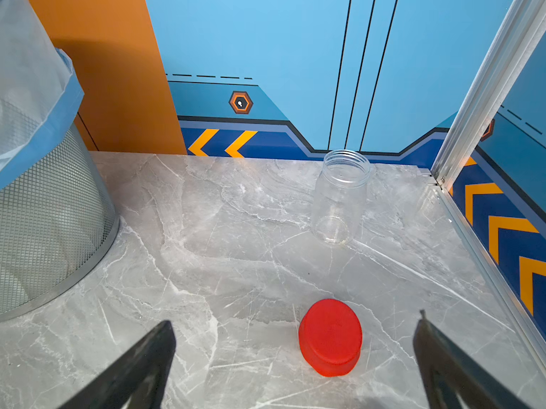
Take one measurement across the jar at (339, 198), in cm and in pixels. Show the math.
Real size ~ 14.1 cm
Edge pixels: (332, 243), (347, 150)
Size in pixels = sqrt((347 - 332)**2 + (243 - 150)**2) = 94 px
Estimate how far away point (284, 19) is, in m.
0.393
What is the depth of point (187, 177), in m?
0.480
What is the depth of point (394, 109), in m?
0.486
